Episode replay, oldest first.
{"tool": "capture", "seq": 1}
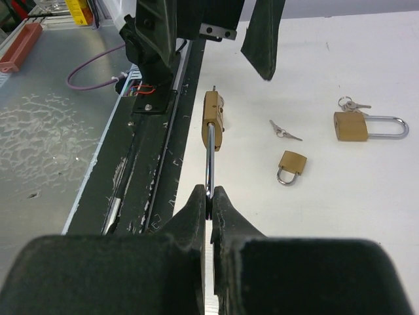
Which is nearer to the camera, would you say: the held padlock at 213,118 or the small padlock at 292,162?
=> The held padlock is in front.
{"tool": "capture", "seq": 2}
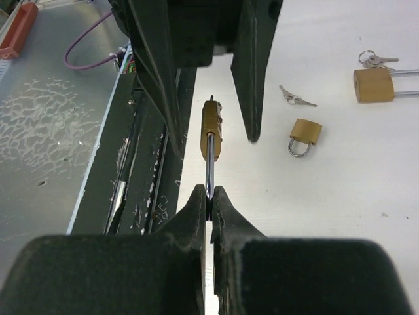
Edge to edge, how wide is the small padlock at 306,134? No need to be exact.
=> 4 cm or so.
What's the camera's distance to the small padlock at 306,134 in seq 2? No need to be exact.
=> 36 cm or so.
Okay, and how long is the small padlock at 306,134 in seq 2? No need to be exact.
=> My estimate is 6 cm.
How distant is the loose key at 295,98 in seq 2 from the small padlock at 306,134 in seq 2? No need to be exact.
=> Roughly 8 cm in a straight line.
